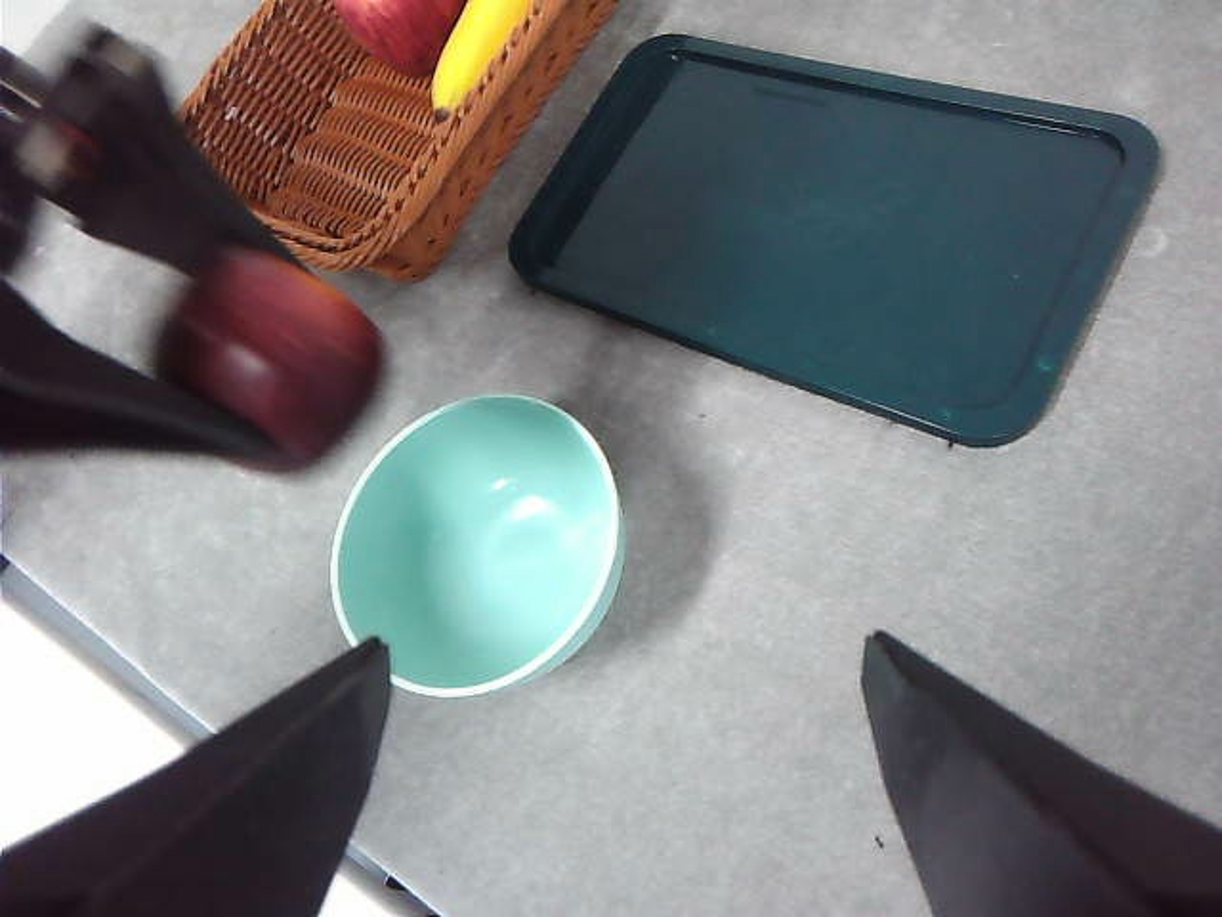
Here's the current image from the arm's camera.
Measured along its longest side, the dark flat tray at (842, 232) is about 27.0 cm.
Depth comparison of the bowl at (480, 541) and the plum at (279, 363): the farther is the bowl.
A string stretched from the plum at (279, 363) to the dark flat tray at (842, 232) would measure 27.2 cm.
